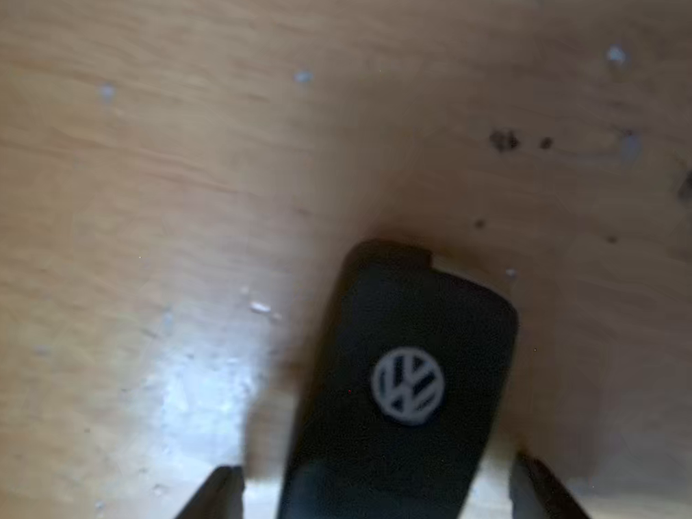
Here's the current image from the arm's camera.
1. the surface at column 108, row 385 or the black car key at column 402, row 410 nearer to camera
black car key at column 402, row 410
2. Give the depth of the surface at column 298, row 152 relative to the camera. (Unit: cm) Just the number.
8.5
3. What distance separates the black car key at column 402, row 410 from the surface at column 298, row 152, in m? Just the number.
0.046
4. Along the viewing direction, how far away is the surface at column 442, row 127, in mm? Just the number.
81
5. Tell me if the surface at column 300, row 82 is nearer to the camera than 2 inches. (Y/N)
N
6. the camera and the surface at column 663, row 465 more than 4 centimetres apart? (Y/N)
Y
